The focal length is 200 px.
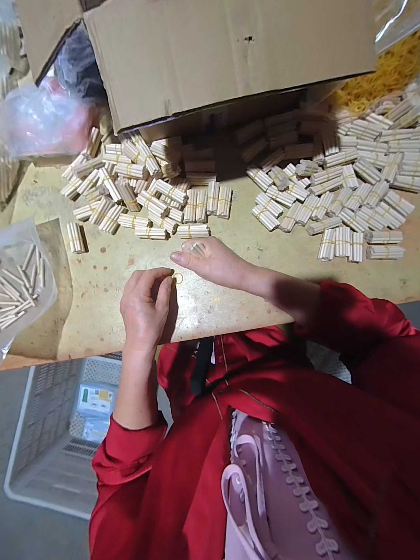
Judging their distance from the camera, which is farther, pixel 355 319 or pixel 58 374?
pixel 58 374

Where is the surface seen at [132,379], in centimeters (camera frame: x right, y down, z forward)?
(-11.5, 14.7, 29.0)

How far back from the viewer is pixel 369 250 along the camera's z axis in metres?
0.342

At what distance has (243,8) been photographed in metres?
0.196

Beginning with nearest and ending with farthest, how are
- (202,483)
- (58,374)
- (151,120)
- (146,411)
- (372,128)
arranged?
1. (202,483)
2. (151,120)
3. (146,411)
4. (372,128)
5. (58,374)

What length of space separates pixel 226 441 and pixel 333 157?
45.4cm

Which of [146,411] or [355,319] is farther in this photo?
[146,411]

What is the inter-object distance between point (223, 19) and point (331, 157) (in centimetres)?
24.5

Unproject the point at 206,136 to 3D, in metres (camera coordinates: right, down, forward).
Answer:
(-0.007, -0.261, 0.356)

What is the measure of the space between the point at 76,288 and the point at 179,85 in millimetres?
359

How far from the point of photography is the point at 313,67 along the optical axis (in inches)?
8.14

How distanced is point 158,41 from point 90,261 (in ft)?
1.078

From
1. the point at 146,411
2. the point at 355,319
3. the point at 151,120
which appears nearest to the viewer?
the point at 151,120

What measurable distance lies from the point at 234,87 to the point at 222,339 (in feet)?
1.561

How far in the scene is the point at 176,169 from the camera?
338 millimetres

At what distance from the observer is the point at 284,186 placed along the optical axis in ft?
1.100

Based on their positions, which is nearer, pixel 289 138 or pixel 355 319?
pixel 355 319

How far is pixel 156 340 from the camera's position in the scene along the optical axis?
0.977ft

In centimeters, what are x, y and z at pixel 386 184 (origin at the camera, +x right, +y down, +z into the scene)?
(30.5, -16.6, 33.8)

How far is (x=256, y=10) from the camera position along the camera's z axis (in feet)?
0.642

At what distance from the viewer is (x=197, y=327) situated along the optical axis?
1.156 ft

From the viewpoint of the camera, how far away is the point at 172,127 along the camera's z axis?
35.5 cm

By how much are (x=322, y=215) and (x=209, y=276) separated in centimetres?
23.6
